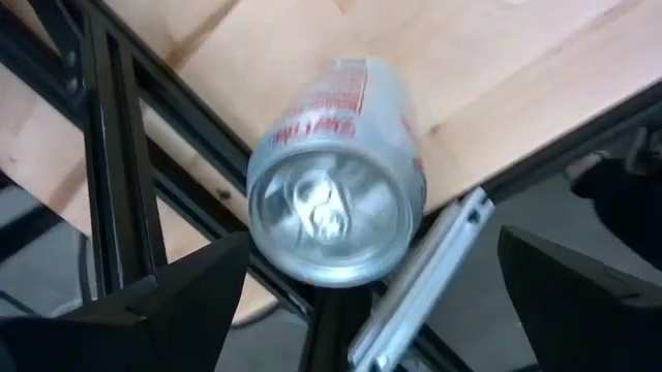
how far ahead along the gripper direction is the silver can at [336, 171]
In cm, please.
0.8 centimeters
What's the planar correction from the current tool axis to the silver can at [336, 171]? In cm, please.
left 0.9 centimeters; up 2.3 centimeters
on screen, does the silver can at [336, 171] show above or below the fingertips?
above
